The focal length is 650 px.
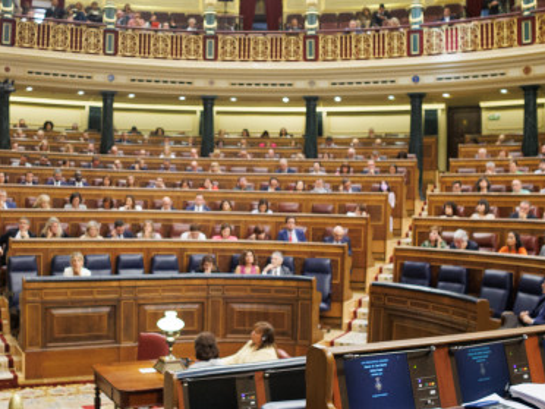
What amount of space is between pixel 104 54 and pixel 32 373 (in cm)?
1000

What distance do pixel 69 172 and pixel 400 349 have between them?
952 cm

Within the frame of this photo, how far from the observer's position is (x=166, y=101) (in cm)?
1775

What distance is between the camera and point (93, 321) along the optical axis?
277 inches

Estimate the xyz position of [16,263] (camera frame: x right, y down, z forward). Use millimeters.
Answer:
(-3097, 707, 7478)

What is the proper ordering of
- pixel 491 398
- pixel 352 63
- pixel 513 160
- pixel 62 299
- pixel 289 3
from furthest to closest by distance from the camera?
pixel 289 3 > pixel 352 63 > pixel 513 160 > pixel 62 299 > pixel 491 398

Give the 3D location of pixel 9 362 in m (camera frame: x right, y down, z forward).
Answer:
(-2.92, 1.75, 6.83)

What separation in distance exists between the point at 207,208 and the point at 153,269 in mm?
2492

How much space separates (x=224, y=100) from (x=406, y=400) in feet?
47.7

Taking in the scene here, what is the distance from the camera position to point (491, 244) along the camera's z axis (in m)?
8.42

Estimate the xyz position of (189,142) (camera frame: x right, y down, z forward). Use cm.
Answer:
(-228, -165, 1725)

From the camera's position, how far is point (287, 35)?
15.7 meters

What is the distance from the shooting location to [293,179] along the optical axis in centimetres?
1207

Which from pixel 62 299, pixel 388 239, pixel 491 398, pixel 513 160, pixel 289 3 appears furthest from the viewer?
pixel 289 3

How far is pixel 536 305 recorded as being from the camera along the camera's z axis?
6246 mm

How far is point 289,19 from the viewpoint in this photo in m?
18.4

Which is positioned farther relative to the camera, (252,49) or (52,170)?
(252,49)

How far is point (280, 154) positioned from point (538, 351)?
12.5m

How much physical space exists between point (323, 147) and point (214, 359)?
1214 cm

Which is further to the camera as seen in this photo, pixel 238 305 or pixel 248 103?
pixel 248 103

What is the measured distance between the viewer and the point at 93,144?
50.9ft

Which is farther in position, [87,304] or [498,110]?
[498,110]

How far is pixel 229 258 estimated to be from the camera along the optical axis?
858 cm
